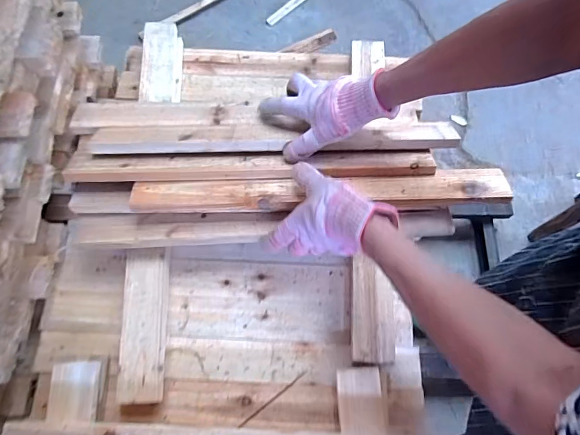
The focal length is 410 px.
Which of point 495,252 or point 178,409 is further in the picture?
point 495,252

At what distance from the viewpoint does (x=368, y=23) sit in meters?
1.678

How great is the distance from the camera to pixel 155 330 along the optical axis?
52.1 cm

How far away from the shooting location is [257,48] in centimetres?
161.0

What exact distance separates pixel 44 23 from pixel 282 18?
4.035ft

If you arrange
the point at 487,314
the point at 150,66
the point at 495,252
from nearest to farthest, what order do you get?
1. the point at 487,314
2. the point at 150,66
3. the point at 495,252

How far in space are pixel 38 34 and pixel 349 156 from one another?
423 mm

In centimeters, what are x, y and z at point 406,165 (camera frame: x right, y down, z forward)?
(15.4, -7.0, 55.0)

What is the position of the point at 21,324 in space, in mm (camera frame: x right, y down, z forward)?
(-345, 138, 532)

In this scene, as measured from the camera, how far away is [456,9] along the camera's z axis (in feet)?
5.786

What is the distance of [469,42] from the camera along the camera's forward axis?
399 millimetres

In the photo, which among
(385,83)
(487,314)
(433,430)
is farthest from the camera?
(433,430)

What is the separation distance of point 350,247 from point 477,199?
0.182 metres

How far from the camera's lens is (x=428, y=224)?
543 mm

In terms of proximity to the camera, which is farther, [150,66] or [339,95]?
[150,66]

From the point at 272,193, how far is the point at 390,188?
154mm

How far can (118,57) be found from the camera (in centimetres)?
157.5

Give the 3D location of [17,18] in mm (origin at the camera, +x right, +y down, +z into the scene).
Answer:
(-314, -230, 478)

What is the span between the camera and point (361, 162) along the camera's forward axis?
0.556 metres

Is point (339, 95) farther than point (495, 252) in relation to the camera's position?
No

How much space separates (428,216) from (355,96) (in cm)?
18.4

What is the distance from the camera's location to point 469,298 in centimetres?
37.5

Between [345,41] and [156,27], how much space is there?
1.101 metres
